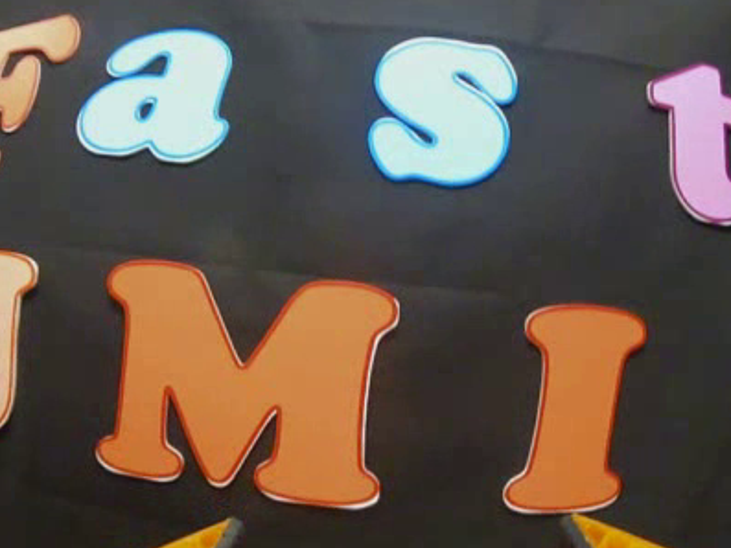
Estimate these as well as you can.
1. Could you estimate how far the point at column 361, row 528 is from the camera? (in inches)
25.9 in.
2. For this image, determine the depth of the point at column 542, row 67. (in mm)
767 mm.
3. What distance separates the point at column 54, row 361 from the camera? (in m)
0.717 m.
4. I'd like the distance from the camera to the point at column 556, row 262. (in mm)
710 mm.
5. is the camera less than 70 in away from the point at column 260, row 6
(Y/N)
Y.
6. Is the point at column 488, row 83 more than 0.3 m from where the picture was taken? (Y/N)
Y.
